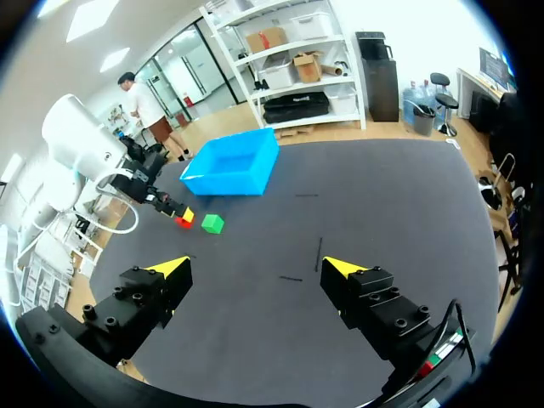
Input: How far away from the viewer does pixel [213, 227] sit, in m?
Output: I'd estimate 0.351 m.
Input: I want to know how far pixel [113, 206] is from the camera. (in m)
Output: Looks like 2.420 m.
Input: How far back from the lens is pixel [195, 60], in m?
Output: It's roughly 2.789 m from the lens.
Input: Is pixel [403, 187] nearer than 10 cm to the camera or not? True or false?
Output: false
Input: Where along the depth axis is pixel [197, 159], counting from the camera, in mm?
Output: 484 mm from the camera.
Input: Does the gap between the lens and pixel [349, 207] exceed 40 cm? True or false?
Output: false
